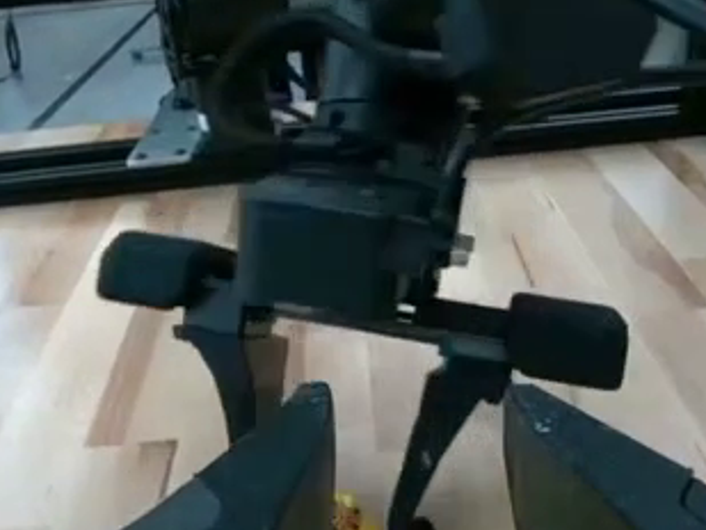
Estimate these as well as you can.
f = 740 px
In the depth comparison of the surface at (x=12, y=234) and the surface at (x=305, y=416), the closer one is the surface at (x=305, y=416).
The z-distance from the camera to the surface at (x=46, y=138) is 67.2 centimetres.
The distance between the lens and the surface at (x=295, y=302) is 20.9 centimetres.
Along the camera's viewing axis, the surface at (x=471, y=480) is 29.1 centimetres out.
